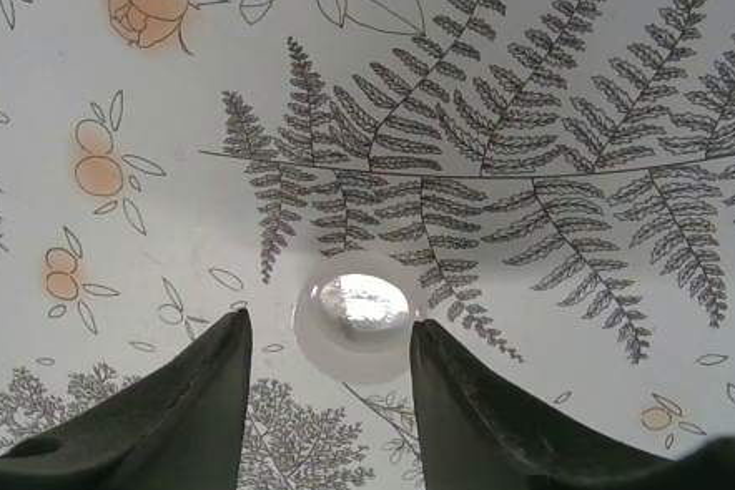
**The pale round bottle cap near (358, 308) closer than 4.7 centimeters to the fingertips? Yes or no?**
Yes

